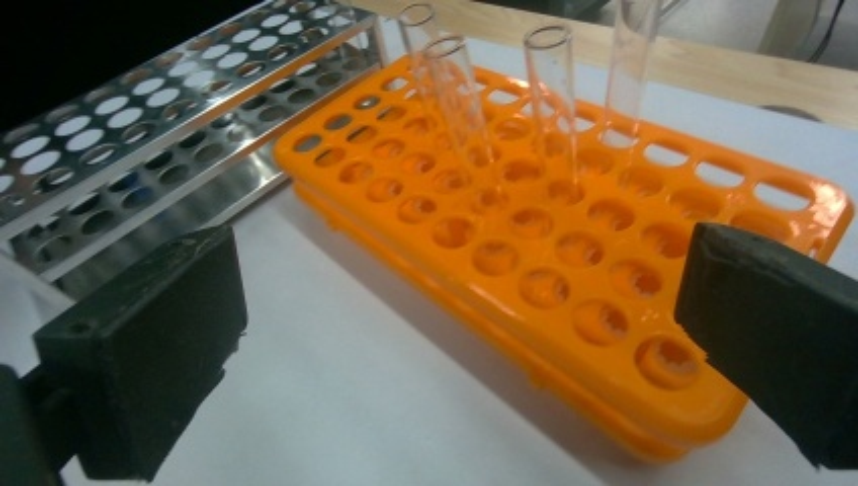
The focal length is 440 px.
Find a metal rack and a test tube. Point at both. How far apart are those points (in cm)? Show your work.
Metal rack: pixel (158, 171), depth ≈ 25.9 cm
Test tube: pixel (636, 25), depth ≈ 15.6 cm
Offset across the image ≈ 23.6 cm
Depth offset = 25.9 - 15.6 = 10.3 cm
Straight-line distance = √(offset across the image² + depth offset²) = √(23.6² + 10.3²) = 25.7 cm
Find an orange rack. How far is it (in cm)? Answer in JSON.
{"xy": [553, 270], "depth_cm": 16.3}
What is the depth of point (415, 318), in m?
0.217
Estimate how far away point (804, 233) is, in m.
0.154
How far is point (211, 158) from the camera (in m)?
0.260
